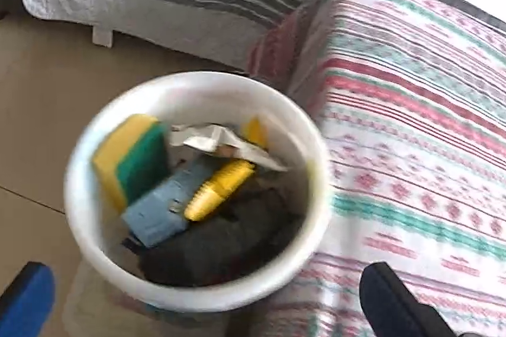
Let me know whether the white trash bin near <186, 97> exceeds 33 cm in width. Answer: no
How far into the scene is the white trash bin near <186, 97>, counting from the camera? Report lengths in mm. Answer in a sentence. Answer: Seen from the camera, the white trash bin near <186, 97> lies at a depth of 300 mm.
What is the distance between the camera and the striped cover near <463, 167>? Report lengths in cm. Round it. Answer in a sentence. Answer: The range from the camera to the striped cover near <463, 167> is 27 cm.
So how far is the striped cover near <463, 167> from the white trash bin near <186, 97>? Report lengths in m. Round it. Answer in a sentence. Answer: The distance from the striped cover near <463, 167> to the white trash bin near <186, 97> is 0.26 m.
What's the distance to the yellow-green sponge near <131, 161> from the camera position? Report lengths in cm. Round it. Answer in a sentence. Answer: The yellow-green sponge near <131, 161> has a depth from the camera of 27 cm.
